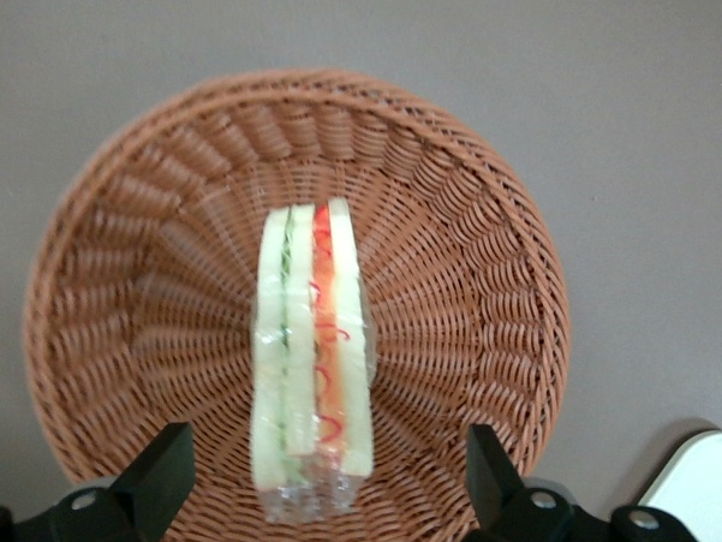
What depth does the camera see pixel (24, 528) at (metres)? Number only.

0.103

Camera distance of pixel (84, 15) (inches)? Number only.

11.1

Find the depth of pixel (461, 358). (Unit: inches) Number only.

11.7

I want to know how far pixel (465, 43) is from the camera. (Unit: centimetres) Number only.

29.4

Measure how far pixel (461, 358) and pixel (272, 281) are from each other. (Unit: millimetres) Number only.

139

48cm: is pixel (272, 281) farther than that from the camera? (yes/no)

No.

